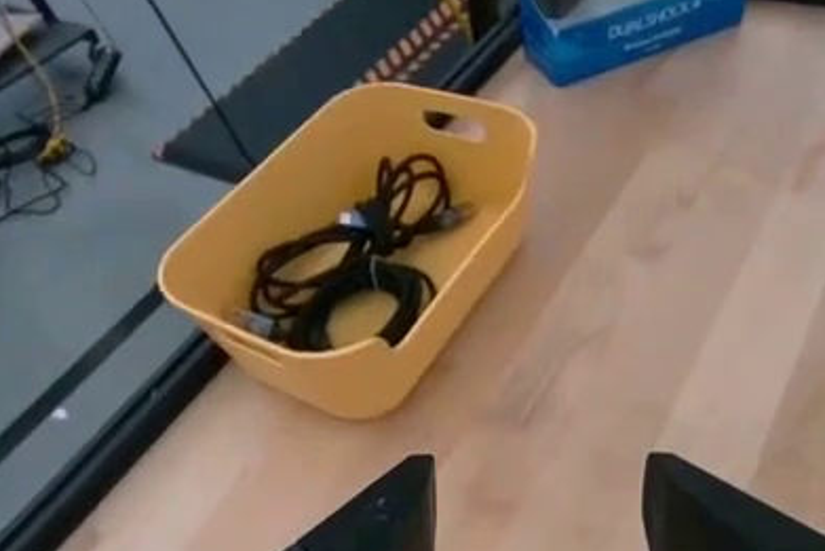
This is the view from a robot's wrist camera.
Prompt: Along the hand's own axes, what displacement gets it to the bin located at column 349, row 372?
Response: left: 7.2 centimetres, down: 5.6 centimetres, forward: 21.2 centimetres

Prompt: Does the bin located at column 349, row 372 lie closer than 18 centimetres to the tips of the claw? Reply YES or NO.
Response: NO

